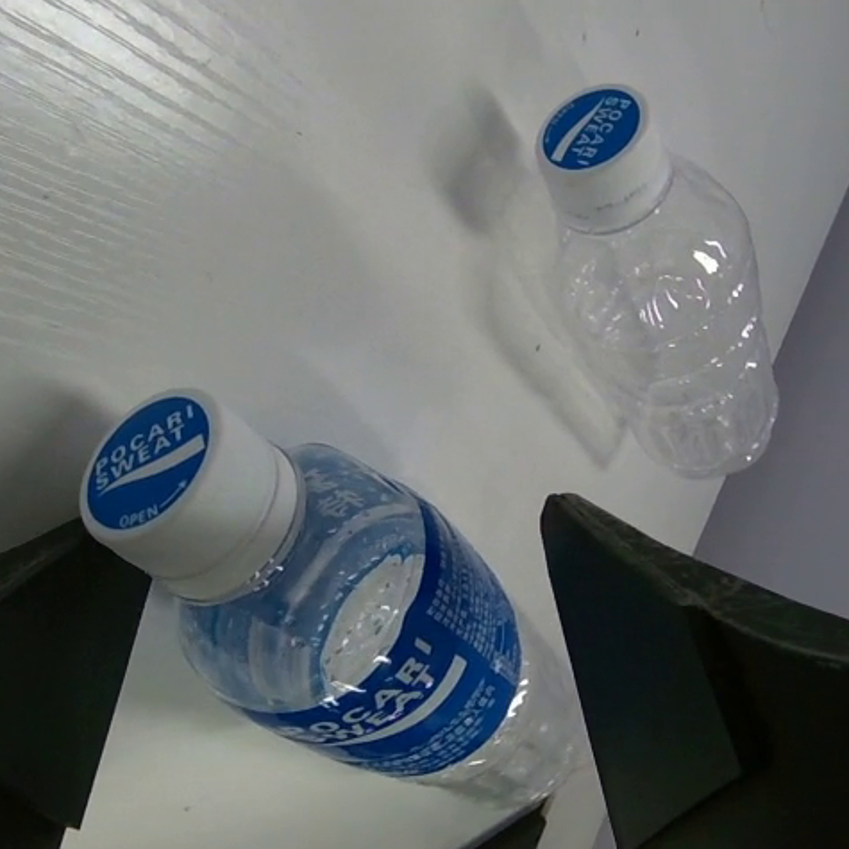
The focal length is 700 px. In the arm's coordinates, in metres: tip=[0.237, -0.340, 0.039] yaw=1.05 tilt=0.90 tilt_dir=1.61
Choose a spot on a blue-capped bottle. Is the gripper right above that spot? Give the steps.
Blue-capped bottle: pixel (655, 285)
Going straight down, the gripper lands at: (343, 506)
Error right in the picture ≈ 0.119 m
Error up in the picture ≈ 0.027 m
Picture right, in the arm's axes = (cos(yaw), sin(yaw)) = (cos(1.05), sin(1.05)) = (0.498, 0.867)
Picture up, in the arm's axes = (-sin(yaw), cos(yaw)) = (-0.867, 0.498)
Move = error right × picture right + error up × picture up = 0.119 × (0.498, 0.867) + 0.027 × (-0.867, 0.498) = (0.036, 0.117) m
Target = tip + move = (0.237, -0.340) + (0.036, 0.117) = (0.273, -0.223) m
Distance to move = √(0.036² + 0.117²) = 0.122 m
Lined up (within 0.02 m)? 0.122 ≥ 0.02, so no
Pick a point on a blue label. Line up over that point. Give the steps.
Blue label: pixel (594, 126)
Going straight down, the gripper lands at: (343, 506)
Error right in the picture ≈ 0.087 m
Error up in the picture ≈ 0.072 m
Picture right, in the arm's axes = (cos(yaw), sin(yaw)) = (cos(1.05), sin(1.05)) = (0.498, 0.867)
Picture up, in the arm's axes = (-sin(yaw), cos(yaw)) = (-0.867, 0.498)
Move = error right × picture right + error up × picture up = 0.087 × (0.498, 0.867) + 0.072 × (-0.867, 0.498) = (-0.019, 0.111) m
Target = tip + move = (0.237, -0.340) + (-0.019, 0.111) = (0.218, -0.229) m
Distance to move = √((-0.019)² + 0.111²) = 0.113 m
Lined up before the move (within 0.02 m)? 0.113 ≥ 0.02, so no
